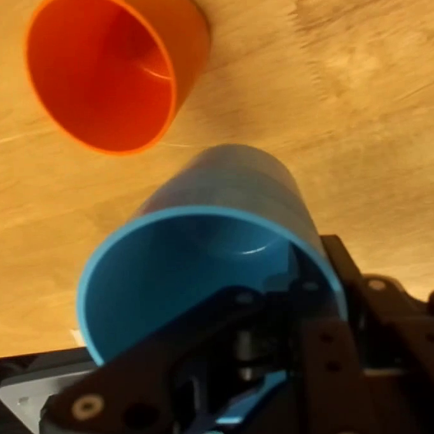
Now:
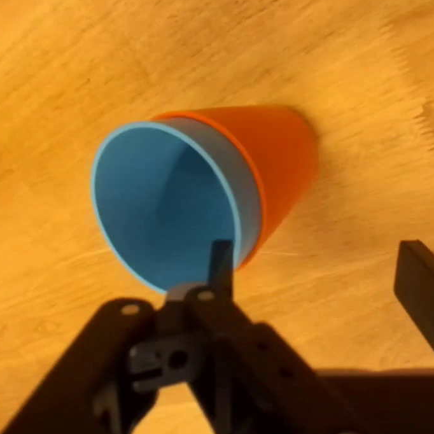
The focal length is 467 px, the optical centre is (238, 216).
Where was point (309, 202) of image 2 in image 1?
[198, 95]
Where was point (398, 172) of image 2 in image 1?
[275, 68]
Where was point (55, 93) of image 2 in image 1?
out of view
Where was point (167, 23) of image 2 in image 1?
out of view
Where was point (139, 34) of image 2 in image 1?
out of view
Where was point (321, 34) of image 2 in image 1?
out of view
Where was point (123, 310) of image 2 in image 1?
on the gripper
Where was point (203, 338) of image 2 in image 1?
on the gripper
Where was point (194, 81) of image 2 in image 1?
out of view
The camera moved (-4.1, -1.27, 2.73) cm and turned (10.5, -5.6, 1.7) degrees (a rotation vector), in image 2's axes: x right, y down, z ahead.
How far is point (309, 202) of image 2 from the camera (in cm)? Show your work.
Match in image 1: (198, 95)
Lens distortion: small
Corrected for the turn = (198, 95) rotated by (-10.5, 5.6, -1.7) degrees = (242, 184)
Shift in x = 242 - 309 = -67 px
Pixels from centre = 242 - 238 = 4 px
Depth = (focal length * move right - pixels from centre * move ahead) / shift = (467 * (-4.1) - 4 * 2.73) / (-67) = (-1914.7 - 10.92) / (-67) = -1925.62 / (-67) = 28.7 cm
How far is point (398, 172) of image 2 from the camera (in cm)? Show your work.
Match in image 1: (275, 68)
Lens distortion: small
Corrected for the turn = (275, 68) rotated by (-10.5, 5.6, -1.7) degrees = (316, 155)
Shift in x = 316 - 398 = -82 px
Pixels from centre = 316 - 238 = 78 px
Depth = (focal length * move right - pixels from centre * move ahead) / shift = (467 * (-4.1) - 78 * 2.73) / (-82) = (-1914.7 - 212.94) / (-82) = -2127.64 / (-82) = 25.9 cm
